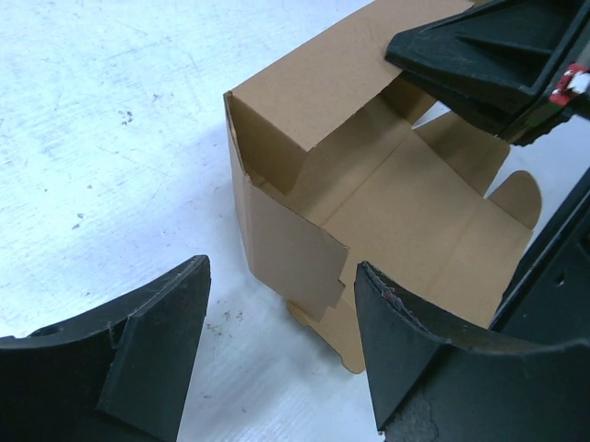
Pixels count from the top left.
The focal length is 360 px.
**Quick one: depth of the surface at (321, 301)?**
7.0in

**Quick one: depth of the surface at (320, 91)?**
7.2in

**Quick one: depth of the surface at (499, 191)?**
12.4in

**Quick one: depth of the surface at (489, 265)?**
11.5in

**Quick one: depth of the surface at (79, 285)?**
7.7in

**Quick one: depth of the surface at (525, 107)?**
7.3in

